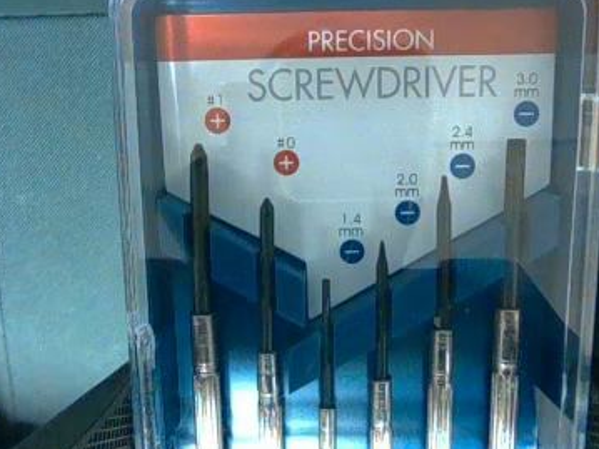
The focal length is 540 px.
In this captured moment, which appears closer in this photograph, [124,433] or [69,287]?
[124,433]

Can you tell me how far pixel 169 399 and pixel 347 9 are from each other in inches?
2.45

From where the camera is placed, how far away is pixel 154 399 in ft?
0.265

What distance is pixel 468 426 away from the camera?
8.1 cm

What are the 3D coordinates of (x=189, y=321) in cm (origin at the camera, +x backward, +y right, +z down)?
(-8.2, -1.6, 1.4)

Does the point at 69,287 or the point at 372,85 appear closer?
the point at 372,85

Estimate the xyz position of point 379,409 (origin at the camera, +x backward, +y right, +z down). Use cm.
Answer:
(-8.1, 1.2, 2.8)

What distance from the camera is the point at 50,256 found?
0.185 metres

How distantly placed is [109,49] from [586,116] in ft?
0.469

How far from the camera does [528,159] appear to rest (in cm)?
7.6

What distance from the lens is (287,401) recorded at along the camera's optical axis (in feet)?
0.271

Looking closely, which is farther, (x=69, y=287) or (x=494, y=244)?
(x=69, y=287)

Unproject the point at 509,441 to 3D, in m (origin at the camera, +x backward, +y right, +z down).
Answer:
(-0.079, 0.031, 0.032)

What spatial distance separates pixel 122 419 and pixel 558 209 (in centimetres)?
6.8

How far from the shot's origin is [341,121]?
77 mm

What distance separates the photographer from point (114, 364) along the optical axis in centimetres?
19.1

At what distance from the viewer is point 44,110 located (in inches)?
6.88

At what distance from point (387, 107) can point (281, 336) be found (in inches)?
1.46

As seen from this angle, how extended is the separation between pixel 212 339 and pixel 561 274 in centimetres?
5.2

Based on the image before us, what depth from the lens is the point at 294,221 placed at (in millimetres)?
80

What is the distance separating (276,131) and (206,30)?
0.056 feet
